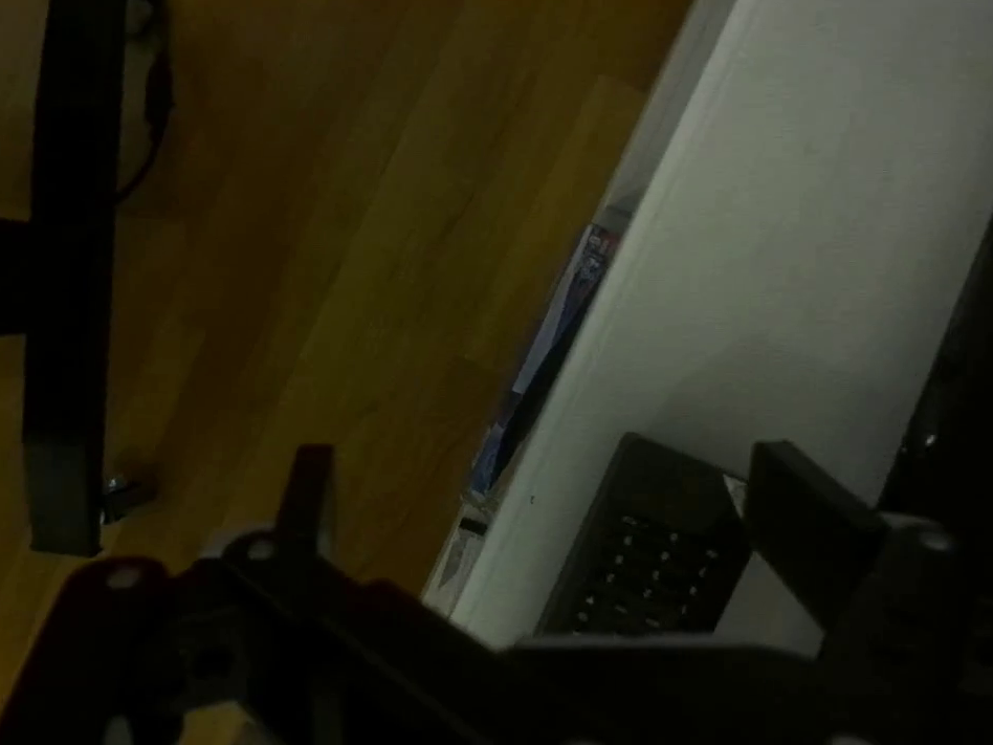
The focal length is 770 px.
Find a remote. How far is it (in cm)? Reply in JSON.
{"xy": [637, 545], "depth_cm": 26.9}
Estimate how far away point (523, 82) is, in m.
0.852
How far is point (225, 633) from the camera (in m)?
0.114
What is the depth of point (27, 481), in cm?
82.5
